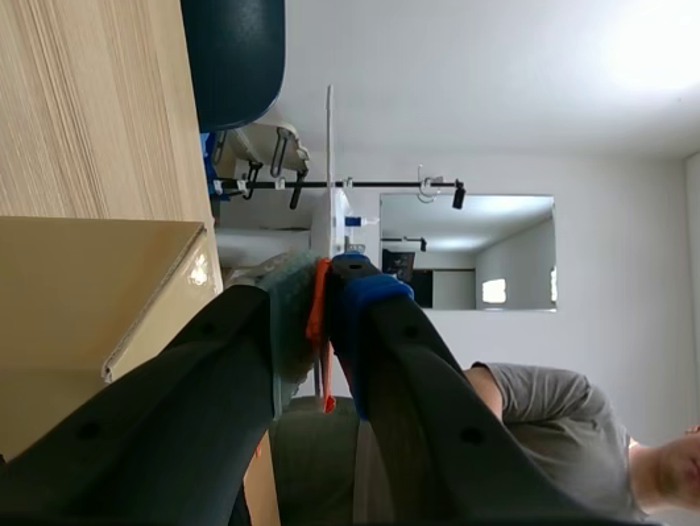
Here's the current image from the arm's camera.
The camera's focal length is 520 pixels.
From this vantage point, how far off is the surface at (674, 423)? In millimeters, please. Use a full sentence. From where the picture was taken, the surface at (674, 423) is about 2411 mm away.
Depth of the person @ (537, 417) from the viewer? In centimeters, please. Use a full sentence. The person @ (537, 417) sits 97.9 cm from the camera.
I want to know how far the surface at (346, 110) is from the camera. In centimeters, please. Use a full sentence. The distance from the camera to the surface at (346, 110) is 219.5 cm.
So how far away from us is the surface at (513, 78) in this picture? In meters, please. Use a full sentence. The z-distance from the camera to the surface at (513, 78) is 1.856 m.
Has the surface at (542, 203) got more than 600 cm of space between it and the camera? No.
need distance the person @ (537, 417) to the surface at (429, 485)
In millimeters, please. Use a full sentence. Taking depth into account, the person @ (537, 417) and the surface at (429, 485) are 1016 mm apart.
